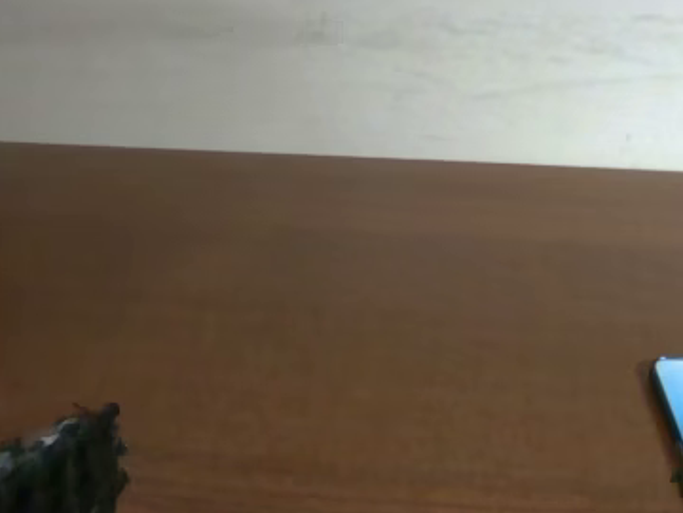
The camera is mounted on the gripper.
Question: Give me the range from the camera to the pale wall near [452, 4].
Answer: 54.2 centimeters

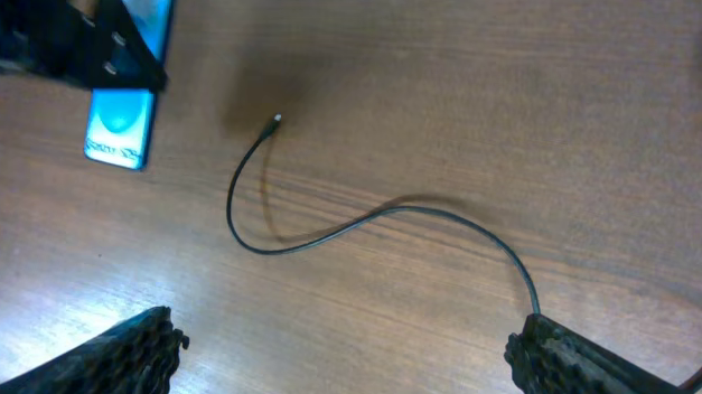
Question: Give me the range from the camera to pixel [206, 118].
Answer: 40.4 centimeters

